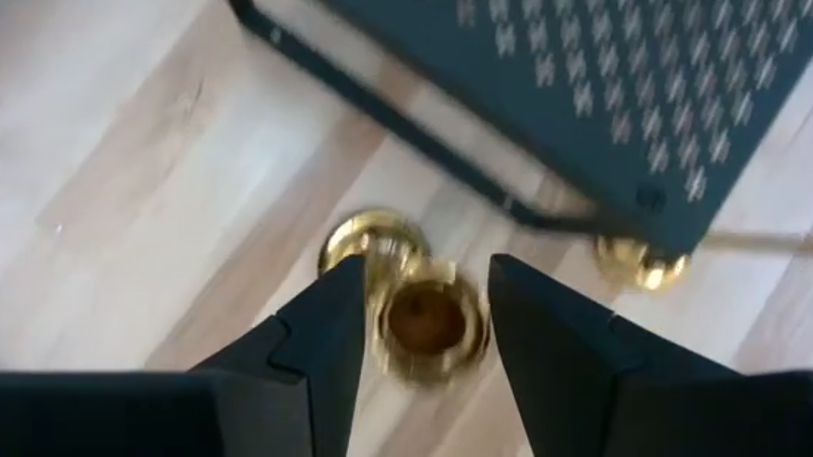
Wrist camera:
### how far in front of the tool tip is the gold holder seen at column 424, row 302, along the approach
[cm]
1.4 cm

